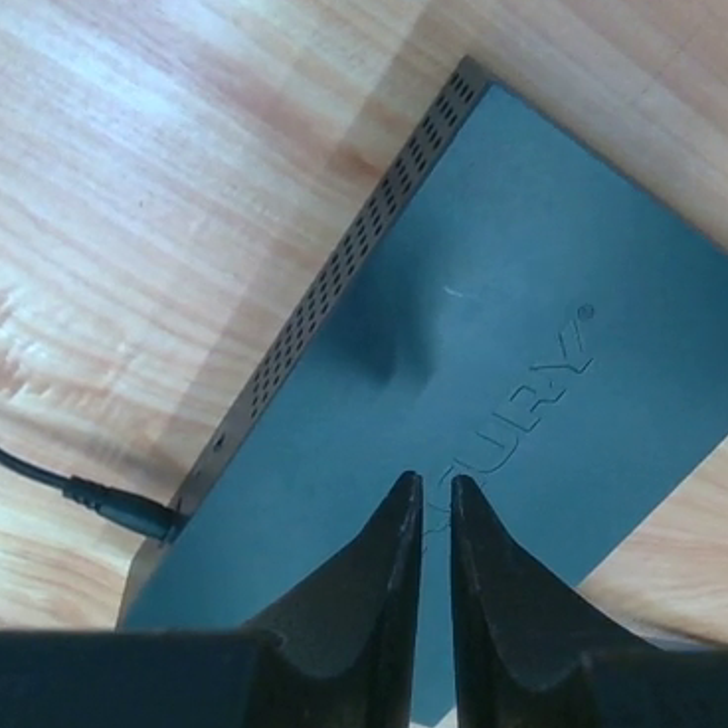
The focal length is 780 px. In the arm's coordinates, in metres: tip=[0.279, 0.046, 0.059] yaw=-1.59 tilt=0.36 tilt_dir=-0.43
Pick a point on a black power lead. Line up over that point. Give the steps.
Black power lead: pixel (135, 511)
Going straight down, the gripper lands at: (419, 423)
Offset right in the image ≈ -0.067 m
Offset up in the image ≈ -0.024 m
Image right, in the arm's axes = (cos(yaw), sin(yaw)) = (cos(-1.59), sin(-1.59)) = (-0.019, -1.000)
Image up, in the arm's axes = (-sin(yaw), cos(yaw)) = (1.000, -0.019)
Move = offset right · image right + offset up · image up = -0.067 · (-0.019, -1.000) + (-0.024) · (1.000, -0.019) = (-0.023, 0.067) m
Goal = tip + move = (0.279, 0.046) + (-0.023, 0.067) = (0.256, 0.113) m
Distance to move = √((-0.023)² + 0.067²) = 0.071 m
Lined up to begin with (within 0.02 m)? 0.071 ≥ 0.02, so no
